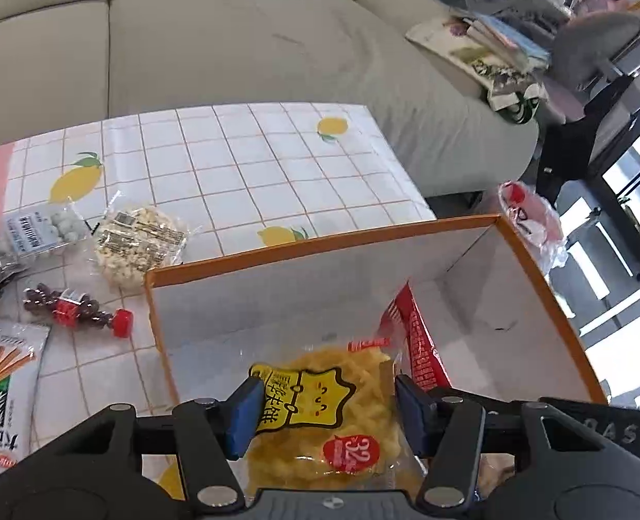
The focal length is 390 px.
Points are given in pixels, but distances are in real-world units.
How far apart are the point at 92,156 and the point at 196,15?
42.6 cm

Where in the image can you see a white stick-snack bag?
(2, 403)

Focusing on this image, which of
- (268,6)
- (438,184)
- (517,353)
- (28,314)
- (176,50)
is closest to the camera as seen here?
(28,314)

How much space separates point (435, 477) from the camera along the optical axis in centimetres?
6.2

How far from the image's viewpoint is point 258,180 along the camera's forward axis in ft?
1.340

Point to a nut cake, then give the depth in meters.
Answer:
[139,245], 0.295 meters

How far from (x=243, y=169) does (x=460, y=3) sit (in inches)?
51.46

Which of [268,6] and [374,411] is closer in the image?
[374,411]

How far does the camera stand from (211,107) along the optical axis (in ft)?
1.522

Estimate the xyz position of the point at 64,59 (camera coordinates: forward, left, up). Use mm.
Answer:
(453, 407, 330)

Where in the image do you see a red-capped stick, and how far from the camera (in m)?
(77,307), 0.245 m

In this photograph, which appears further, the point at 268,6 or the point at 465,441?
the point at 268,6

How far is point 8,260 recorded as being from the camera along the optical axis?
23.9 cm

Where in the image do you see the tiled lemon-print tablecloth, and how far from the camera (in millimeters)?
(237, 165), 413 millimeters

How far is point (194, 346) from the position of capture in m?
0.282

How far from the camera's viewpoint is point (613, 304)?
1626 millimetres

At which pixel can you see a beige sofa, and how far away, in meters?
(227,51), 0.546 meters

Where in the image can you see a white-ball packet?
(46, 232)

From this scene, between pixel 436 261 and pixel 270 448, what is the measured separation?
26.5cm

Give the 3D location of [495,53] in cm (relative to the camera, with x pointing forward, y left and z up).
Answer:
(80.6, -43.7, 53.7)

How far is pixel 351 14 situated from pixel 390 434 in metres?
0.927

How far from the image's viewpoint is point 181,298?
0.704ft

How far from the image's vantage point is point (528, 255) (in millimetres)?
300
